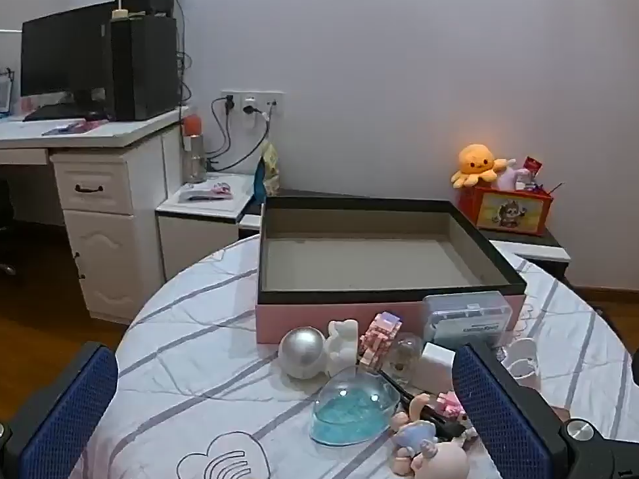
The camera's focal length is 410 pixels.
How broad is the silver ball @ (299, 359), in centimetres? 3.9
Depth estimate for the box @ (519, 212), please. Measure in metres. 1.285
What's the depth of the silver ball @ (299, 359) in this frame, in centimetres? 32.5
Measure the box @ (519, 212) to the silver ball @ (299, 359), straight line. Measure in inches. 50.8
